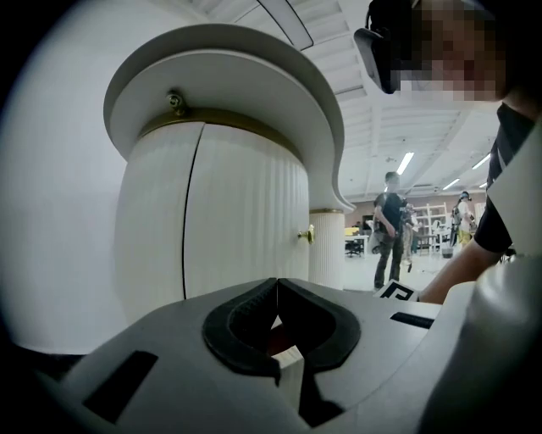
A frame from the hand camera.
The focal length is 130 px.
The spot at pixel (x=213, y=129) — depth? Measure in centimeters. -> about 11.9 cm
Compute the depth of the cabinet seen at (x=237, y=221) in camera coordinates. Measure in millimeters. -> about 123 mm
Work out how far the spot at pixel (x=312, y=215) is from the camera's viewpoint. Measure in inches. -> about 31.2 in
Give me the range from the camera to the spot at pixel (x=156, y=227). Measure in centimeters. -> about 9.5 cm
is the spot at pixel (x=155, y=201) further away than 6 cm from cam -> yes
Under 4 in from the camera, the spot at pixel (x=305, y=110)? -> no
